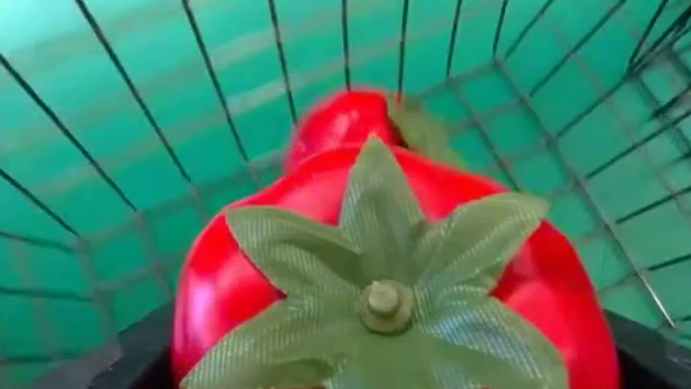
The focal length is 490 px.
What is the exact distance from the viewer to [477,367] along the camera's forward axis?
0.194 feet

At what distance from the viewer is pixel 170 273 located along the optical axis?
0.746 ft

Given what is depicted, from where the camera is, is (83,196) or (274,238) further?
(83,196)

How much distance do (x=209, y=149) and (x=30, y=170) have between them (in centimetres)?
9.0

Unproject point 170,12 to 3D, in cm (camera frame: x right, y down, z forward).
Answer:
(-10.0, -10.3, 27.6)

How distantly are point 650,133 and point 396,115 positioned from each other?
163 millimetres

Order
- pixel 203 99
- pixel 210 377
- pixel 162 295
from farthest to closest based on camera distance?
1. pixel 203 99
2. pixel 162 295
3. pixel 210 377

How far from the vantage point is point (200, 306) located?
70mm

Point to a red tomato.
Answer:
[392,318]

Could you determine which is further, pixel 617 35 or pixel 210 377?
pixel 617 35

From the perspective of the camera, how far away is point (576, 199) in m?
0.25

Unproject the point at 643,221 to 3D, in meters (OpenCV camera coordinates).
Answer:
(0.148, 0.014, 0.247)

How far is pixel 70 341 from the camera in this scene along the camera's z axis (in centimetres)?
21.5

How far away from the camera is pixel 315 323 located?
0.211 feet

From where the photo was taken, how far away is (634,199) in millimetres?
251

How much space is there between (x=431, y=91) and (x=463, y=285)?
0.696 feet

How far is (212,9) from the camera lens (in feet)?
0.91
